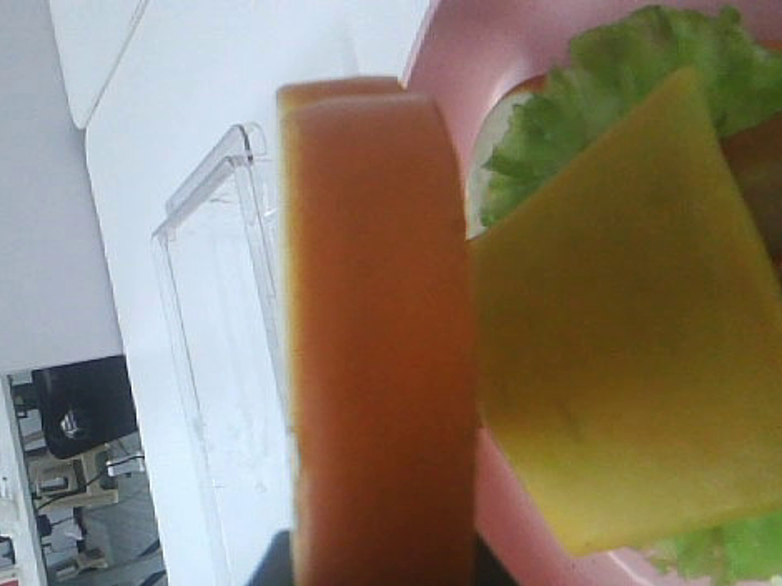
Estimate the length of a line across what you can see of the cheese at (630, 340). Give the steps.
Physical size: about 7.8 cm
Edge pixels: (559, 176), (710, 525)
Apparent size = sqrt((710 - 559)^2 + (525 - 176)^2) = 380 px
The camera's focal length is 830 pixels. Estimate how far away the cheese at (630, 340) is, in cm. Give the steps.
Depth = focal length * physical size / apparent size = 830 * 7.8 / 380 = 17.0 cm
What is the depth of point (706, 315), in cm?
15.0
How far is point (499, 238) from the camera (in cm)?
19.8
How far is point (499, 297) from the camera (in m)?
0.20
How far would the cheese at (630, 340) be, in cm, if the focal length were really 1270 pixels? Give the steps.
Depth = focal length * physical size / apparent size = 1270 * 7.8 / 380 = 26.1 cm
